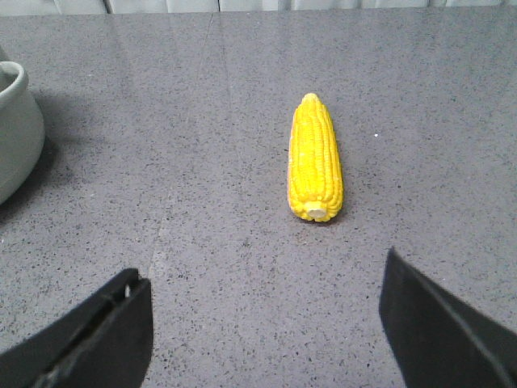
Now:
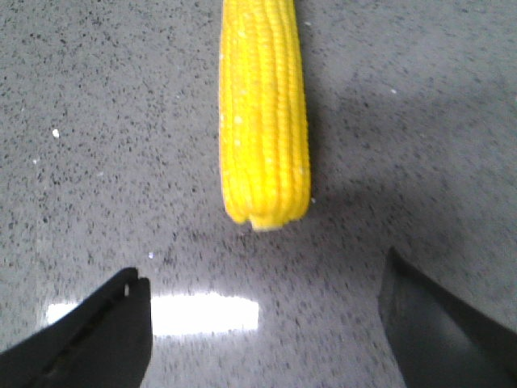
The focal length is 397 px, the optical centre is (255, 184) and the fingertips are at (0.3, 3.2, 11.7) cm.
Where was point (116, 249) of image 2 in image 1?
[212, 236]
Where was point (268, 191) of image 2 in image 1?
[319, 183]
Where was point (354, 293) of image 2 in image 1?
[375, 270]
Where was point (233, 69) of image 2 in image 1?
[299, 137]
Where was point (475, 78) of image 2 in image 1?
[439, 166]
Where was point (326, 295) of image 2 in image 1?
[355, 270]
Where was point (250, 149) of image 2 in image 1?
[309, 164]
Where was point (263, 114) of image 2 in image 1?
[316, 151]
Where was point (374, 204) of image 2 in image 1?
[384, 222]
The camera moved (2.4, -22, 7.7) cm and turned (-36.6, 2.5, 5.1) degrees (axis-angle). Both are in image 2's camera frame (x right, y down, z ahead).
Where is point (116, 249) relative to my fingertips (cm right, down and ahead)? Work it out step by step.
Same point in image 1: (212, 236)
Lens distortion: small
Without the rotation = (212, 236) rotated by (36.6, -2.5, -5.1) degrees = (180, -32)
Parallax in y = -32 - 249 = -281 px
Pixels from centre = -32 - 184 = -216 px
Depth = (focal length * move down - pixels from centre * move ahead) / parallax = (397 * (-22) - (-216) * 7.7) / (-281) = (-8734 - (-1663.2)) / (-281) = -7070.8 / (-281) = 25.2 cm
Right of the camera = (x - centre x) * depth / focal length = (116 - 255) * 25.2 / 397 = -8.8 cm
Down from the camera = (y - centre y) * depth / focal length = (249 - 184) * 25.2 / 397 = 4.1 cm
Offset = (right, down, depth) - fingertips = (-8.8, 4.1, 25.2) - (0.3, 3.2, 11.7) = (-9.1, 0.9, 13.5) cm
Would the fingertips close on that exact spot? no
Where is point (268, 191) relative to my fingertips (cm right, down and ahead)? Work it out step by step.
Same point in image 1: (319, 183)
Lens distortion: small
Without the rotation = (319, 183) rotated by (36.6, -2.5, -5.1) degrees = (301, -118)
Parallax in y = -118 - 191 = -309 px
Pixels from centre = -118 - 184 = -302 px
Depth = (focal length * move down - pixels from centre * move ahead) / parallax = (397 * (-22) - (-302) * 7.7) / (-309) = (-8734 - (-2325.4)) / (-309) = -6408.6 / (-309) = 20.7 cm
Right of the camera = (x - centre x) * depth / focal length = (268 - 255) * 20.7 / 397 = 0.7 cm
Down from the camera = (y - centre y) * depth / focal length = (191 - 184) * 20.7 / 397 = 0.4 cm
Offset = (right, down, depth) - fingertips = (0.7, 0.4, 20.7) - (0.3, 3.2, 11.7) = (0.4, -2.8, 9.0) cm
Would the fingertips close on that exact spot? no
